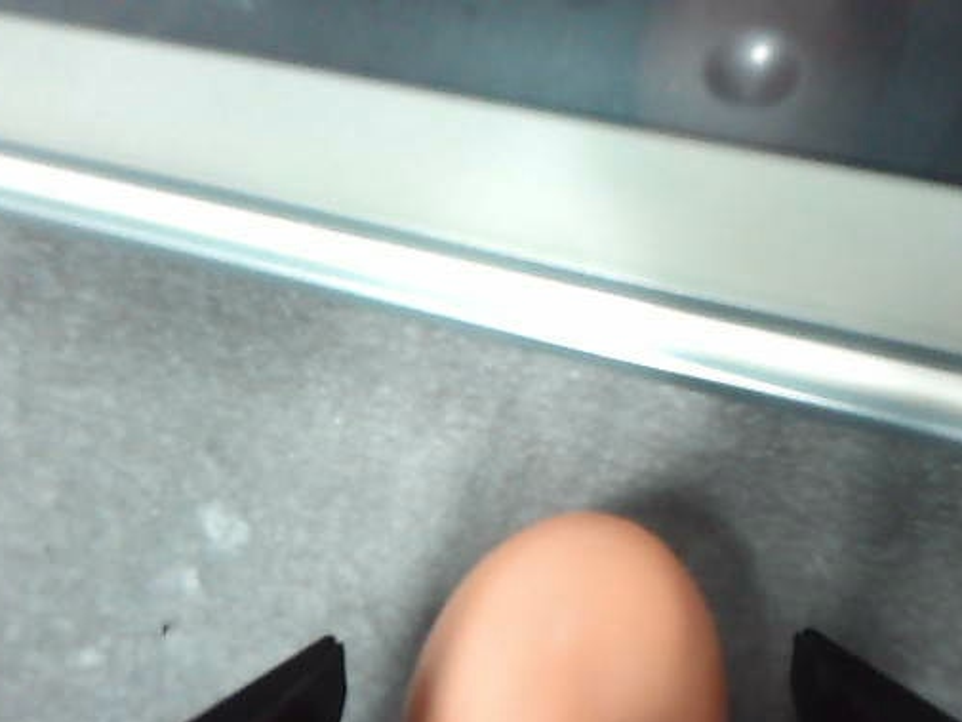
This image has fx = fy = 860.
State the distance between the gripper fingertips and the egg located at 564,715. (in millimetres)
19

